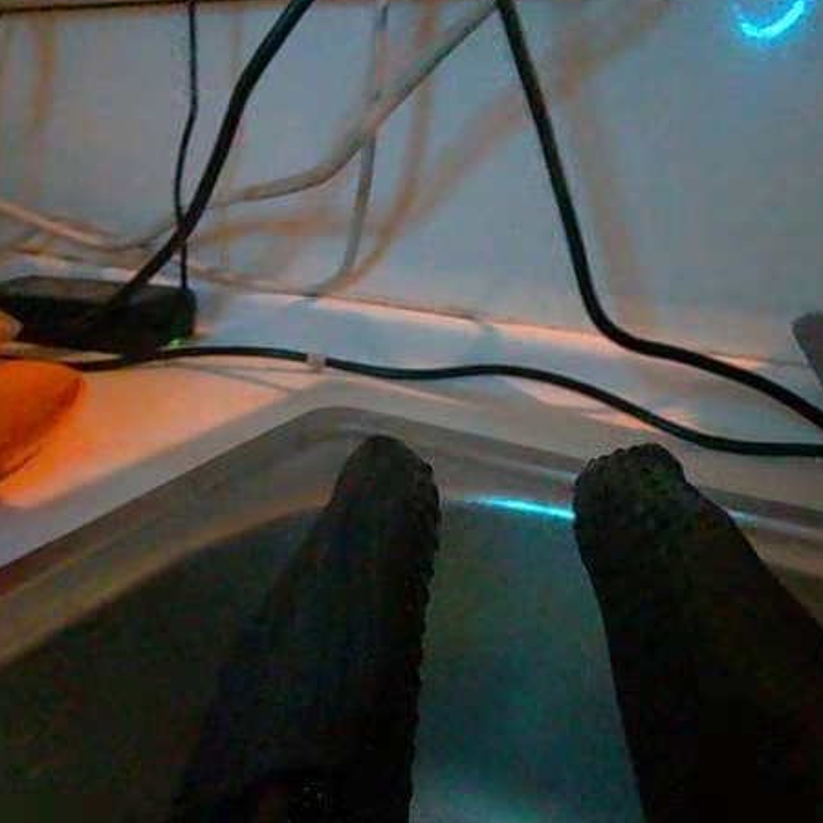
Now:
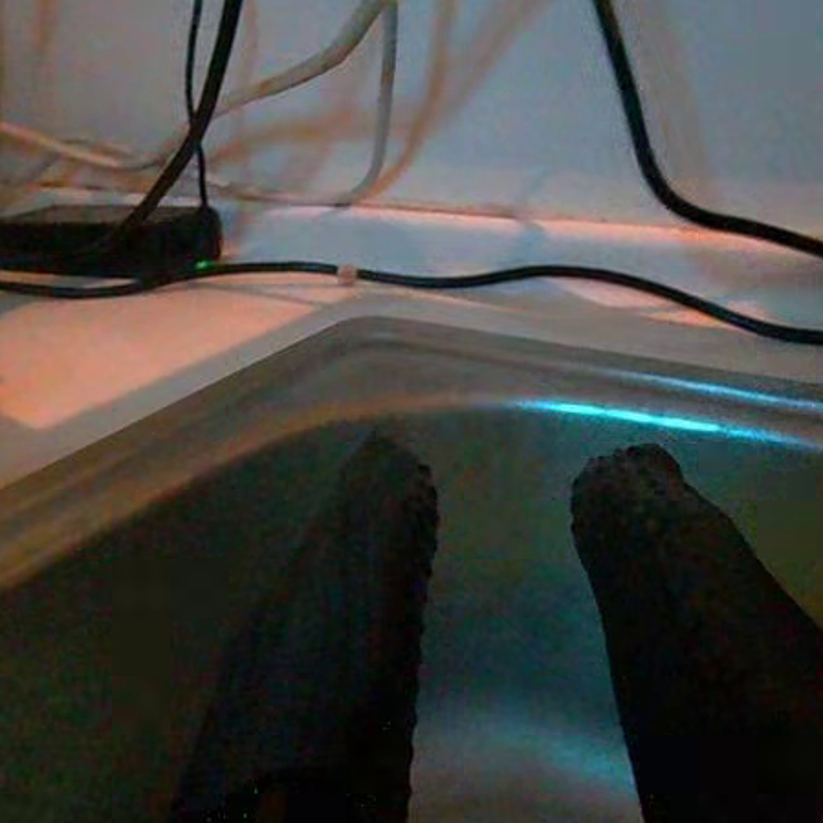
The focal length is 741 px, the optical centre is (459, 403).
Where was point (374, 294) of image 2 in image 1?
[342, 382]
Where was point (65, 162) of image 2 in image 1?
[47, 234]
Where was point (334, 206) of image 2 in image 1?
[306, 295]
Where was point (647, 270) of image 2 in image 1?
[588, 375]
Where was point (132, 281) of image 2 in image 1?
[111, 356]
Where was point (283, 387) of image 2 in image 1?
[255, 476]
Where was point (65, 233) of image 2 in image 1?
[45, 306]
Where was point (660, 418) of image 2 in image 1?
hidden
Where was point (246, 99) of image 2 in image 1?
[232, 201]
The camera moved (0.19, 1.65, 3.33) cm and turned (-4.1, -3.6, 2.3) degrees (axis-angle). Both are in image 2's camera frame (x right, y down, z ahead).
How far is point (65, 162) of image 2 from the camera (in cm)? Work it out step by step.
In image 1: (47, 234)
Lens distortion: small
With the camera's turn undone = (47, 234) rotated by (4.1, 3.6, -2.3) degrees = (92, 199)
Disparity in y = 199 - 162 = 37 px
Pixels from centre = 199 - 403 = -204 px
Depth = (focal length * move down - pixels from centre * move ahead) / disparity = (741 * 1.65 - (-204) * 3.33) / 37 = (1222.65 - (-679.32)) / 37 = 1901.97 / 37 = 51.4 cm
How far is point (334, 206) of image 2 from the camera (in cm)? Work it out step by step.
In image 1: (306, 295)
Lens distortion: small
With the camera's turn undone = (306, 295) rotated by (4.1, 3.6, -2.3) degrees = (347, 247)
Disparity in y = 247 - 206 = 41 px
Pixels from centre = 247 - 403 = -156 px
Depth = (focal length * move down - pixels from centre * move ahead) / disparity = (741 * 1.65 - (-156) * 3.33) / 41 = (1222.65 - (-519.48)) / 41 = 1742.13 / 41 = 42.5 cm
